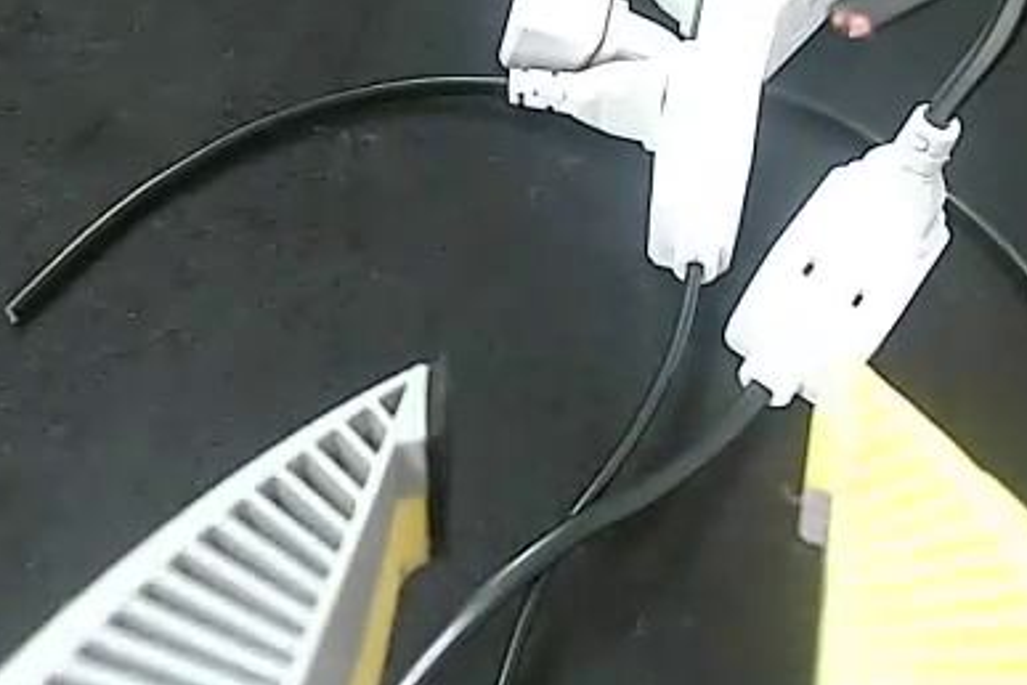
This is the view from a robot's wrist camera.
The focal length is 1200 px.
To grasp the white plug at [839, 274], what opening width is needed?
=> 2.9 cm.
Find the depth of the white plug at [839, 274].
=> 25.3 cm.
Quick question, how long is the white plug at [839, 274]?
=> 6.2 cm.
